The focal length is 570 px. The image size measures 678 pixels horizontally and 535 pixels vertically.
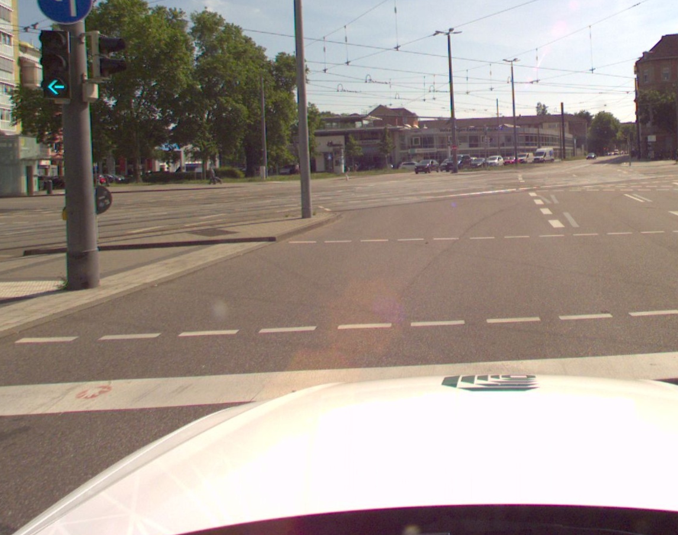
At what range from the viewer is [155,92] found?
207 ft

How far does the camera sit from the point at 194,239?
12.3 meters

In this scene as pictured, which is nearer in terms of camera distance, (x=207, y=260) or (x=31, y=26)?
(x=207, y=260)

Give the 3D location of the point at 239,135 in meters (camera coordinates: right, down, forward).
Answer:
(-10.77, -15.18, 69.27)

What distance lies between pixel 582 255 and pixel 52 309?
266 inches

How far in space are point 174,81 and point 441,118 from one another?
93.1 ft

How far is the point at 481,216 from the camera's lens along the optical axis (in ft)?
48.8

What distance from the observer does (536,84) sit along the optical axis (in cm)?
2895

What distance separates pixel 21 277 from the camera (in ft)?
32.3

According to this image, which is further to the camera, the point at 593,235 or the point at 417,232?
the point at 417,232

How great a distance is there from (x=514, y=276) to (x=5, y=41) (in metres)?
76.6

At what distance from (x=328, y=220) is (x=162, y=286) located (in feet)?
22.3

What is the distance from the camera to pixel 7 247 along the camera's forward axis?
14085 mm

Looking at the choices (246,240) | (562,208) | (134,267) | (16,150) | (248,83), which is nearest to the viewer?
(134,267)

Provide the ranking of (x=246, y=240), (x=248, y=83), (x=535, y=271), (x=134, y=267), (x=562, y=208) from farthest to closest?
(x=248, y=83), (x=562, y=208), (x=246, y=240), (x=134, y=267), (x=535, y=271)

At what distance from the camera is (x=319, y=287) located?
7.38 meters

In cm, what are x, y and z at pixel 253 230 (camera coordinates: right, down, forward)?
(-165, -82, 1300)

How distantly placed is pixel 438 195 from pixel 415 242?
12.7 m

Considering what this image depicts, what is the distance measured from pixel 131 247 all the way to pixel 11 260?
1853mm

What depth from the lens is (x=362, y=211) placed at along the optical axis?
1746cm

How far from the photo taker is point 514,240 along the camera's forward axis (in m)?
10.5

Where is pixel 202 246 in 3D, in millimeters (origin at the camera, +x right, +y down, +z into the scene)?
(-2385, -442, 11747)

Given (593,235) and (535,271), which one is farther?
(593,235)
